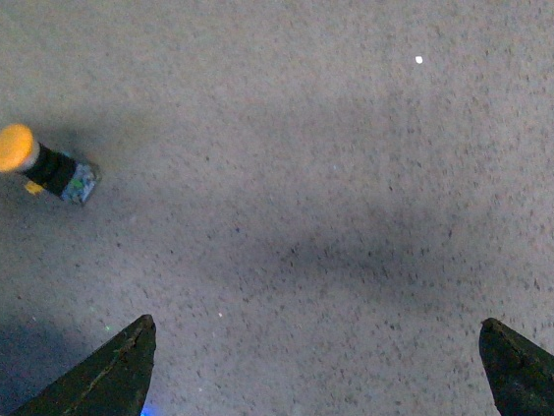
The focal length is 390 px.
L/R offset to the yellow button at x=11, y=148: 211 millimeters to the left
